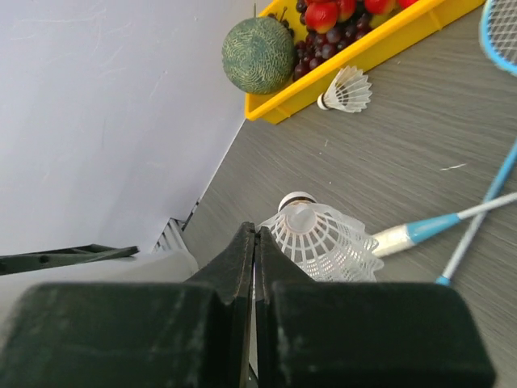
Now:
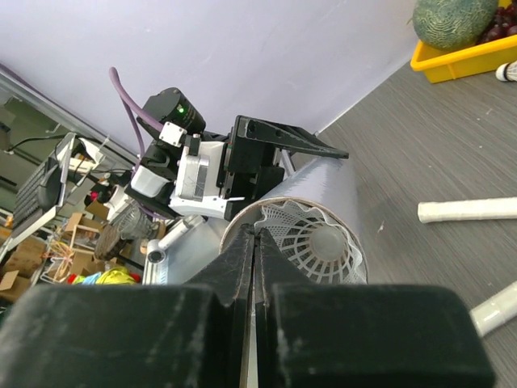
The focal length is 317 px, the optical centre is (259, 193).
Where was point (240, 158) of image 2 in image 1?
hidden
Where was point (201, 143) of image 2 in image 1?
out of view
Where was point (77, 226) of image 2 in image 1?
hidden
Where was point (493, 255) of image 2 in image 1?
hidden
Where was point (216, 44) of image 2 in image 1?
[47, 160]
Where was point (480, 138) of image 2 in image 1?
[327, 174]
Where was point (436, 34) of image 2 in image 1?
[250, 85]
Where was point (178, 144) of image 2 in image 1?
out of view
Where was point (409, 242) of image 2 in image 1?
hidden
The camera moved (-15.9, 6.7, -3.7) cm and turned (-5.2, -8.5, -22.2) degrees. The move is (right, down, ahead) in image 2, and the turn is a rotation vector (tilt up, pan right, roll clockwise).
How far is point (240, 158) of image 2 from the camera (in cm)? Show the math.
Same point in image 1: hidden, so can't triangulate
Estimated depth ≈ 34.0 cm
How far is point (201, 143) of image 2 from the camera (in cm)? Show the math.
Same point in image 1: out of view, so can't triangulate
Estimated depth ≈ 31.0 cm
